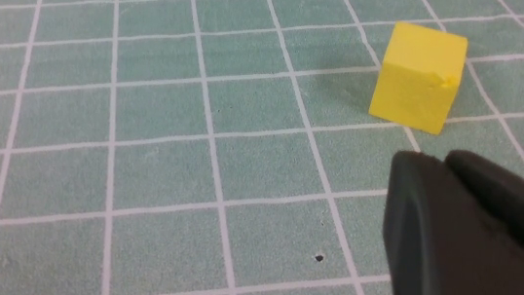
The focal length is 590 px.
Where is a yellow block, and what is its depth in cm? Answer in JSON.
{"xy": [419, 82], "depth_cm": 27.4}
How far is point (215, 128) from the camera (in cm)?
29.4
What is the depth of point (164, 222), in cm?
25.4
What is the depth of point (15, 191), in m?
0.27
